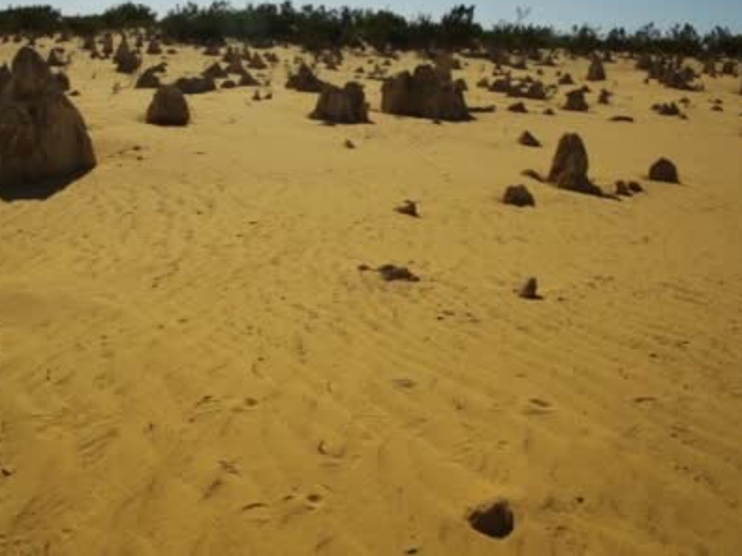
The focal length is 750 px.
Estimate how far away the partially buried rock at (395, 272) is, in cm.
596.7
